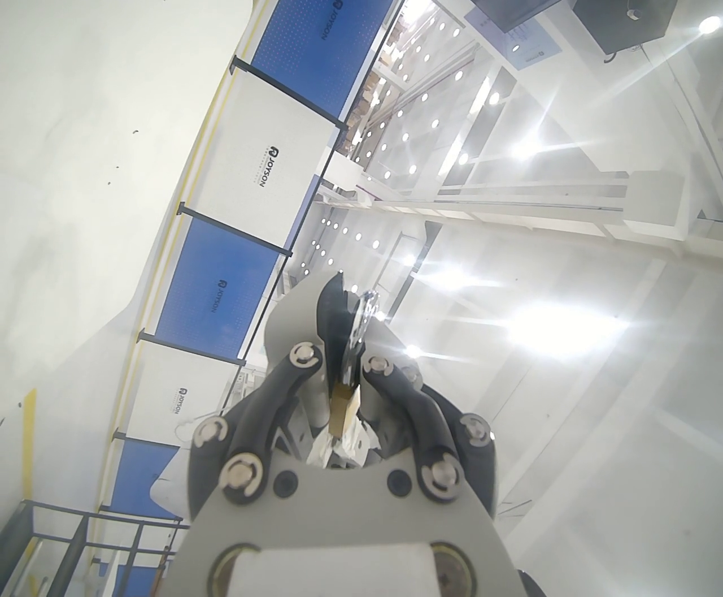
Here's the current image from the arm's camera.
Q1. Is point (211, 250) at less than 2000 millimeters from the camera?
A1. No

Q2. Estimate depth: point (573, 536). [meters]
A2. 3.301 meters

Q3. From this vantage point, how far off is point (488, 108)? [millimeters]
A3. 5421 millimeters

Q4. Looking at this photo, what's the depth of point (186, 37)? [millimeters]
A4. 286 millimeters

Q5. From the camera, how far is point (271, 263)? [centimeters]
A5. 305.5 centimeters

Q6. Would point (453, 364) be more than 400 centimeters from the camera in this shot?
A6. Yes

